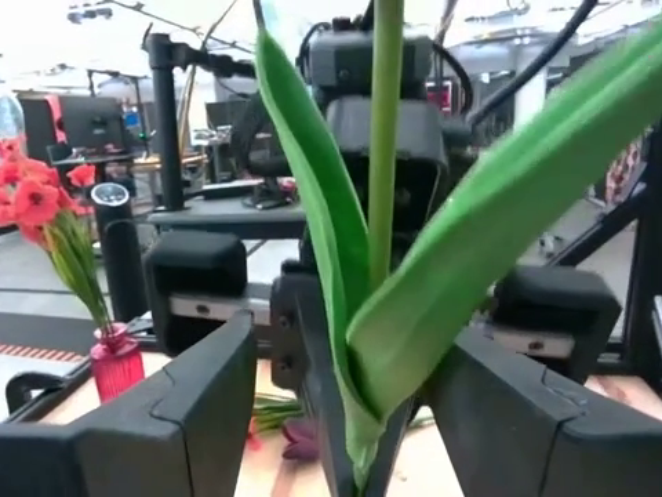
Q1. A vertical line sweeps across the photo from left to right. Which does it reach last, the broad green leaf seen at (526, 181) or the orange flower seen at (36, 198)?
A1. the broad green leaf

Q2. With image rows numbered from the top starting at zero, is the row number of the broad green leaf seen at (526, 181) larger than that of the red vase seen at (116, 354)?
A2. no

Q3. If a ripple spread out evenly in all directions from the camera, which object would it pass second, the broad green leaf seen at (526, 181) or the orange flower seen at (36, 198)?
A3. the orange flower

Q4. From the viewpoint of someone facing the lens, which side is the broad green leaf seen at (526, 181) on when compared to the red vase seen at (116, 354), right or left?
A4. left

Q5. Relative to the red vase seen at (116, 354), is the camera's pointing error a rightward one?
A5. yes

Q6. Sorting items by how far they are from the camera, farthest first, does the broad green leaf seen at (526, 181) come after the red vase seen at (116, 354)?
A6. yes

